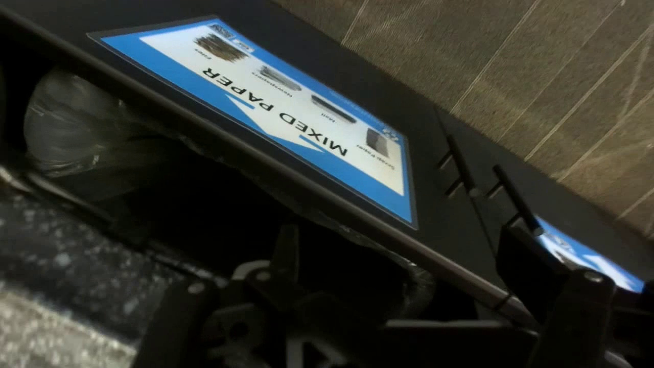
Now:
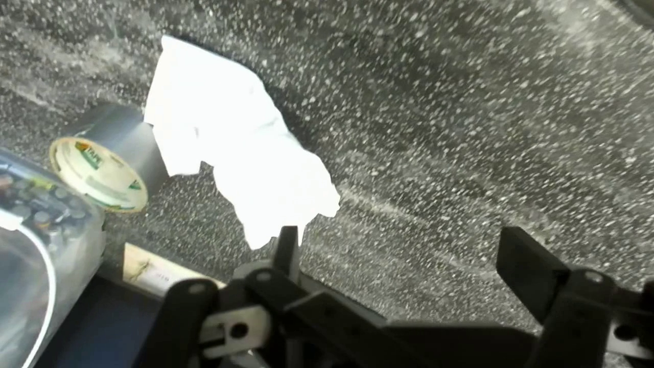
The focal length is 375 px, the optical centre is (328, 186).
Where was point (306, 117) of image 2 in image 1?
out of view
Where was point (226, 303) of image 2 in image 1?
on the gripper
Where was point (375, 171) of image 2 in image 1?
out of view
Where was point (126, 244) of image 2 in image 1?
out of view
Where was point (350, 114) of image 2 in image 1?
out of view
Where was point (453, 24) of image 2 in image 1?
out of view
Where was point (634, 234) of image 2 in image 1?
out of view
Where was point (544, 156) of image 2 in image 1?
out of view
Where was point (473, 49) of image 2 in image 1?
out of view
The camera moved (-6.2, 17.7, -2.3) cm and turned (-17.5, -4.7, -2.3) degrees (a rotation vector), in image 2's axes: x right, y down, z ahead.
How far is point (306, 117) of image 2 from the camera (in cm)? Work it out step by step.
In image 1: out of view, so can't triangulate
Estimated depth ≈ 27.6 cm
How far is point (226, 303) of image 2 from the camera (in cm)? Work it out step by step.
In image 1: it moves with the camera, so can't triangulate
Estimated depth ≈ 10.3 cm
